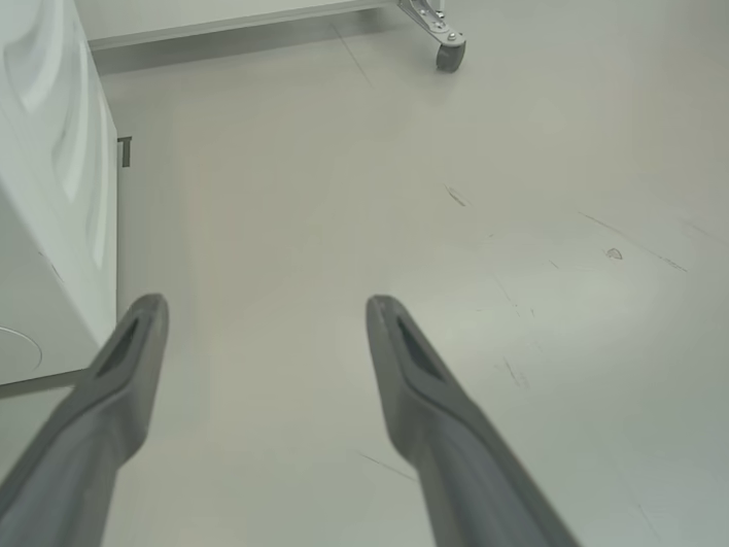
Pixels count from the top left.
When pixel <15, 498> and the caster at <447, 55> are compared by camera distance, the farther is the caster at <447, 55>.
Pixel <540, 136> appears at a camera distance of 83.7 cm.
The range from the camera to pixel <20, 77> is 34.8 cm.
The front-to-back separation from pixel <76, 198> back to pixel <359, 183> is 28.8 cm.
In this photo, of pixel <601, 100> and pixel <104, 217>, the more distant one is pixel <601, 100>.
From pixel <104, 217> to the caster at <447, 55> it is 64.8 cm.
